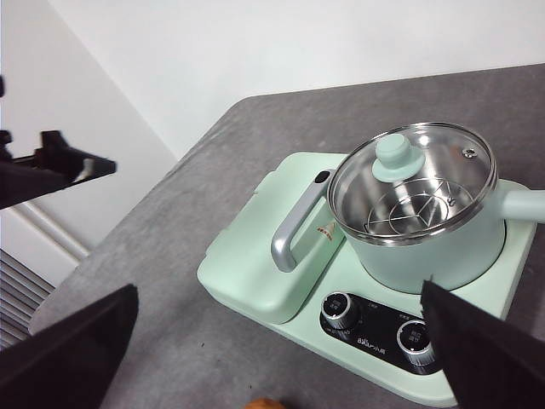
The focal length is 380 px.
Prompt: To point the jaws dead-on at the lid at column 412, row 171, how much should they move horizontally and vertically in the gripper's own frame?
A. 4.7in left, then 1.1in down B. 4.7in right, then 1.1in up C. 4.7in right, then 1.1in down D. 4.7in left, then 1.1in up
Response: C. 4.7in right, then 1.1in down

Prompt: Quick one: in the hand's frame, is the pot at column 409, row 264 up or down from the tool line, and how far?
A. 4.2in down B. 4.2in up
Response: A. 4.2in down

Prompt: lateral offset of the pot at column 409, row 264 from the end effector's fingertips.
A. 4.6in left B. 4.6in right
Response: B. 4.6in right

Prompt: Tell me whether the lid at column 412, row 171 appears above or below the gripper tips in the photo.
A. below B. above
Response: B. above

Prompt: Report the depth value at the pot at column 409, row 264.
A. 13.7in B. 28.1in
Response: A. 13.7in

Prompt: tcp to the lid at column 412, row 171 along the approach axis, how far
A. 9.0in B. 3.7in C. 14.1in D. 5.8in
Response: A. 9.0in

